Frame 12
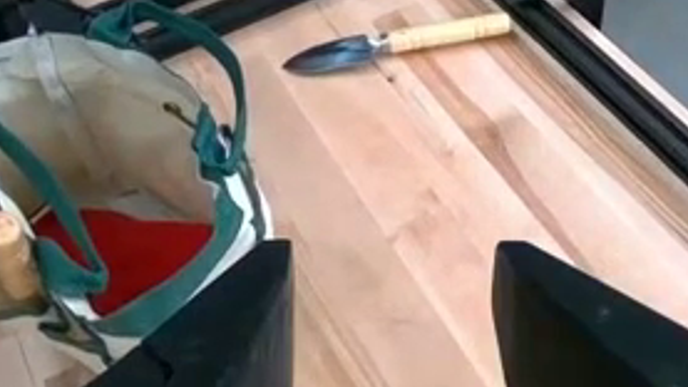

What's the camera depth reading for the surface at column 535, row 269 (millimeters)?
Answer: Approx. 95 millimeters.
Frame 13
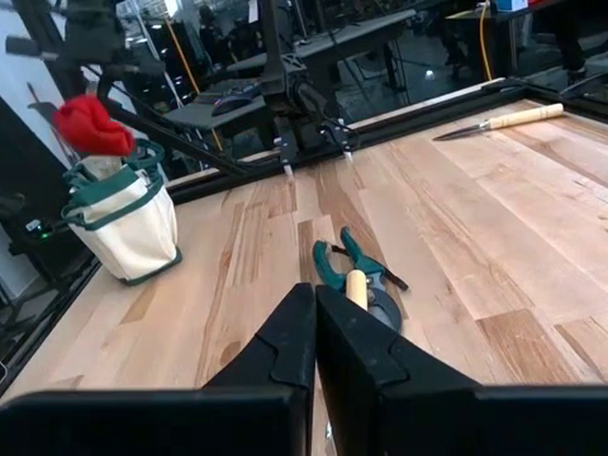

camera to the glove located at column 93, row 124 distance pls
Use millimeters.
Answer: Approx. 477 millimeters.
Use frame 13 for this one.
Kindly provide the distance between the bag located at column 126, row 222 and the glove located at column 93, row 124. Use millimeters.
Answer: Approx. 124 millimeters.
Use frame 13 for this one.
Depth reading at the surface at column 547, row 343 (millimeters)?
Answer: Approx. 278 millimeters.
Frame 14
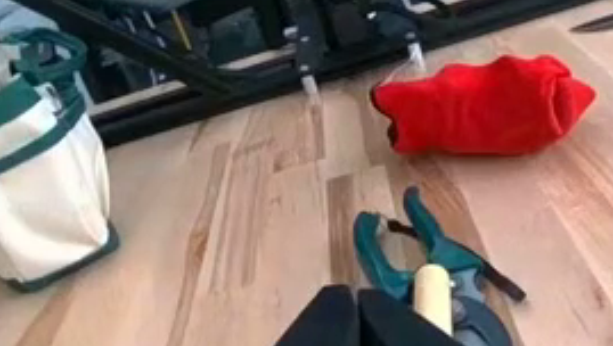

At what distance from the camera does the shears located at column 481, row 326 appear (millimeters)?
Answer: Approx. 343 millimeters.
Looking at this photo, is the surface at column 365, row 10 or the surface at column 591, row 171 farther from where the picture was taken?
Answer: The surface at column 365, row 10.
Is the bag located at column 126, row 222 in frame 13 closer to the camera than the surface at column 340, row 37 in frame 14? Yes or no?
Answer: Yes.
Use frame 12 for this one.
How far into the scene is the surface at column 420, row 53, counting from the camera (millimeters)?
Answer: Approx. 609 millimeters.
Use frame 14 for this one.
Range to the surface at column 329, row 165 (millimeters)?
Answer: Approx. 567 millimeters.
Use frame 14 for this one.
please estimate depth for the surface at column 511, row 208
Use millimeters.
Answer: Approx. 437 millimeters.
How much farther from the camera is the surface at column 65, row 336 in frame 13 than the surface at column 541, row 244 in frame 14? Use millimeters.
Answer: 69 millimeters.
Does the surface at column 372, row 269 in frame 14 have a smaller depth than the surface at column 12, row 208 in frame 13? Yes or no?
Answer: Yes.
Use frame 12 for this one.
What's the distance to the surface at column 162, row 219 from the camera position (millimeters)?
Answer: Approx. 498 millimeters.
